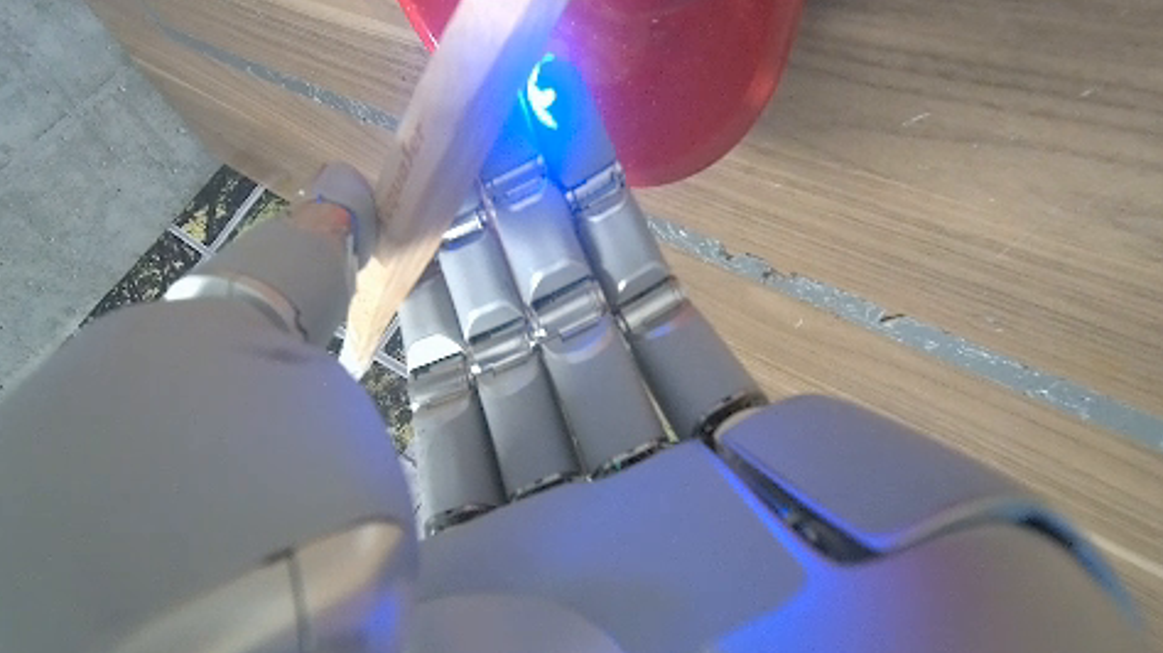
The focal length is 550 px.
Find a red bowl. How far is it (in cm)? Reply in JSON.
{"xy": [690, 28], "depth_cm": 19.5}
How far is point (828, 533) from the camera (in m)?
0.07
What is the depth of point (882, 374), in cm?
29.6
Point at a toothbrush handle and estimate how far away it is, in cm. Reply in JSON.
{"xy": [457, 114], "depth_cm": 11.1}
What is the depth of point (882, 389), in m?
0.30
